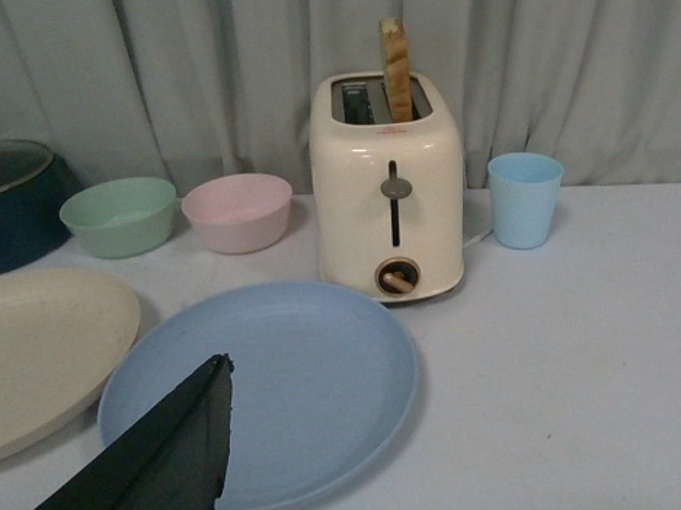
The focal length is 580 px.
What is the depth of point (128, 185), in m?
0.681
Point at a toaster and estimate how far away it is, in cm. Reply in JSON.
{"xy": [386, 214], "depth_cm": 47.5}
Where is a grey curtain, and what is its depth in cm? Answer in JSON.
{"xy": [632, 19], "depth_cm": 60.7}
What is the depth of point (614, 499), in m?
0.365
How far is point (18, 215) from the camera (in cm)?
58.4
